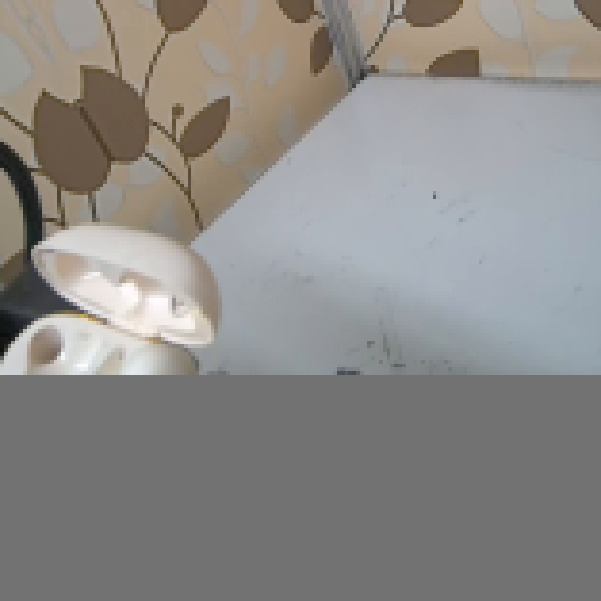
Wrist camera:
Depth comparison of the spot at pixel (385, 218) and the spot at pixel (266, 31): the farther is the spot at pixel (266, 31).
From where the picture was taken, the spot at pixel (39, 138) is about 23 inches away.
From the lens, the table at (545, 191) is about 21 inches away.
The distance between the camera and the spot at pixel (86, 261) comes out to 5 inches.
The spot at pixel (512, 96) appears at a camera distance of 26 inches.
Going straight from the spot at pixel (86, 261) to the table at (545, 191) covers 20 inches.
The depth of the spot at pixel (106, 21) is 24 inches.
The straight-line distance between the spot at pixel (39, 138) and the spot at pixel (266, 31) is 15 inches.
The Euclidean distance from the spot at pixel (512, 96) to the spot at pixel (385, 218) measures 10 inches.
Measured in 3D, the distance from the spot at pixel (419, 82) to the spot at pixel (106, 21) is 19 inches.
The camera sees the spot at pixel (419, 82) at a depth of 31 inches.
